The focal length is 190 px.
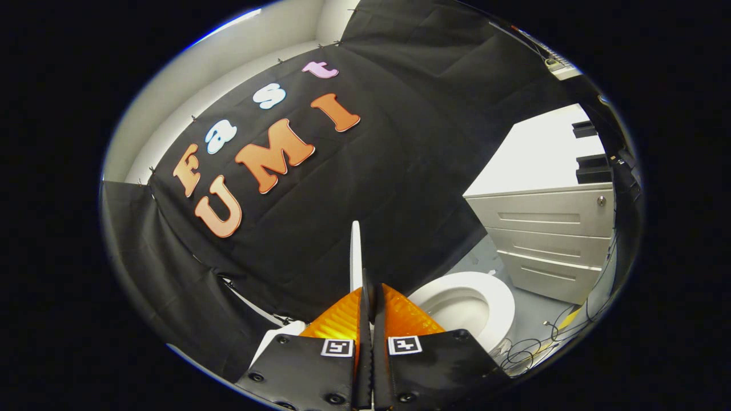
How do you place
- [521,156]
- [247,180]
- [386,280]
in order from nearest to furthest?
[521,156] < [247,180] < [386,280]

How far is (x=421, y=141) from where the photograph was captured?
105.4 centimetres

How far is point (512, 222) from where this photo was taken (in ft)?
1.340

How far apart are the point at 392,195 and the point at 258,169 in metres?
0.763

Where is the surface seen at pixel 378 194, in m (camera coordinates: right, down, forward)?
(0.038, -0.118, 1.024)

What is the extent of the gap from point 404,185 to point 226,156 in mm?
1070

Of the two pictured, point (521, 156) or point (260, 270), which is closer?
point (521, 156)

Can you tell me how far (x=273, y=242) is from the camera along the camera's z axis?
35.88 inches

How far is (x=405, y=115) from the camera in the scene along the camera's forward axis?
3.345ft

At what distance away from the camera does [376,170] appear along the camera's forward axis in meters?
1.011

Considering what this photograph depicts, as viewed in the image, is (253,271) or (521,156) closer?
(521,156)

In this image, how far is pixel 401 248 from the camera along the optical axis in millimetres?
1092

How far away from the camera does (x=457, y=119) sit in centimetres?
107.2

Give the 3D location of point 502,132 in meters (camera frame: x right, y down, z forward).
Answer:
(1.016, -0.722, 1.060)

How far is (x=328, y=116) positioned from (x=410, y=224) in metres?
0.875

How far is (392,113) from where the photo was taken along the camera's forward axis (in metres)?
1.009

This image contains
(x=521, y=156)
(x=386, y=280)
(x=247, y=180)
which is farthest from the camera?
(x=386, y=280)

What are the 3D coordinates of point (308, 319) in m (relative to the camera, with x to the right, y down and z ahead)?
(-0.433, 0.838, 1.029)

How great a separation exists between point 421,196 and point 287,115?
970mm

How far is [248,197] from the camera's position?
85.1cm

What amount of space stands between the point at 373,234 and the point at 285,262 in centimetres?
53.8

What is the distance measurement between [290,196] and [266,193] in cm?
13.9

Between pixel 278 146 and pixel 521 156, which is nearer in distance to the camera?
pixel 521 156
